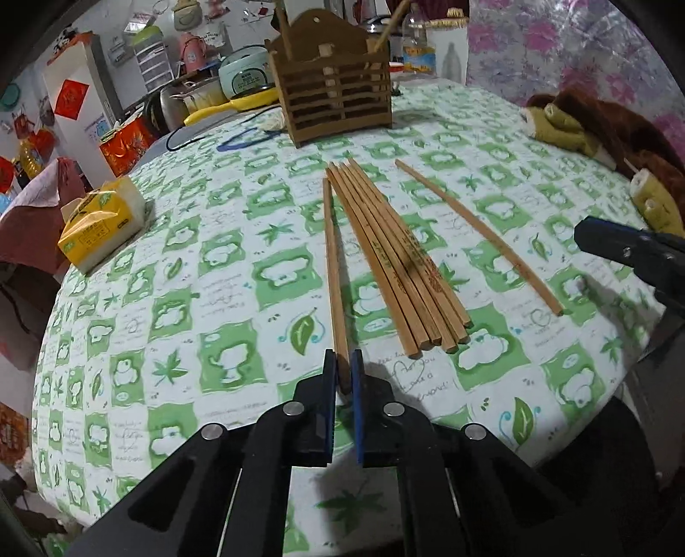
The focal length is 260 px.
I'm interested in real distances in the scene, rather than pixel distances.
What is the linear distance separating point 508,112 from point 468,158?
0.31m

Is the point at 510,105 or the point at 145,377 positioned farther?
the point at 510,105

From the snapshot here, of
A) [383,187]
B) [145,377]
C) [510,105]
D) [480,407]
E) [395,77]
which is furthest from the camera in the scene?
[395,77]

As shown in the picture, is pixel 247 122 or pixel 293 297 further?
pixel 247 122

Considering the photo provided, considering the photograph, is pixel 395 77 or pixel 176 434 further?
pixel 395 77

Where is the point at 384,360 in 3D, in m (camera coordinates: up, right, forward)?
(-0.036, 0.021, 0.133)

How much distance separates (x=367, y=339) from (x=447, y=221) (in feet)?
0.38

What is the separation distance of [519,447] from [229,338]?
176 millimetres

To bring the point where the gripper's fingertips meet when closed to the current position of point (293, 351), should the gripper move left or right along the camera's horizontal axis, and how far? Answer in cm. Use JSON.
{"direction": "left", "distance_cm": 2.8}

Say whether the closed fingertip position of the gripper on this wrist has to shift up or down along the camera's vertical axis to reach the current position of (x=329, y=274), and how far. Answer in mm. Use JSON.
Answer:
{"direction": "up", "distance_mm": 46}

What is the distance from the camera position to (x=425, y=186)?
0.722ft

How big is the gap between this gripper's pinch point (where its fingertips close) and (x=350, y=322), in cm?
2.5

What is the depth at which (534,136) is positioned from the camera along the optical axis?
281 millimetres

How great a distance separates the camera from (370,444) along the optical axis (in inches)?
2.60

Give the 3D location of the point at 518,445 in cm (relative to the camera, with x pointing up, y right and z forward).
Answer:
(-7.6, 8.7, 9.3)

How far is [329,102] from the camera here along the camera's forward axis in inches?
10.56

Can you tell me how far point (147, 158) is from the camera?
0.48 m

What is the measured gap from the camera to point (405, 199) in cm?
21.1

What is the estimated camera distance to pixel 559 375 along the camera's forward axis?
4.25 inches

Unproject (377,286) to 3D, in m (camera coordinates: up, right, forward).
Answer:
(0.003, 0.021, 0.161)

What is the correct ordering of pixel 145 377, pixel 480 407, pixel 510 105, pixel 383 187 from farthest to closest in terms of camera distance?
pixel 510 105 → pixel 383 187 → pixel 145 377 → pixel 480 407

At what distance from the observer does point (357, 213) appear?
0.654ft

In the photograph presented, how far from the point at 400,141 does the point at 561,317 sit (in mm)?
263

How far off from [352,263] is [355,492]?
13.6 centimetres

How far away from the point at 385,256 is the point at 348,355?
0.07 metres

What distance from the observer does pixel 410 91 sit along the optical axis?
1.467ft

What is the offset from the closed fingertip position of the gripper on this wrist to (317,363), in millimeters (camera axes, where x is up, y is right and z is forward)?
(-3, -14, 6)
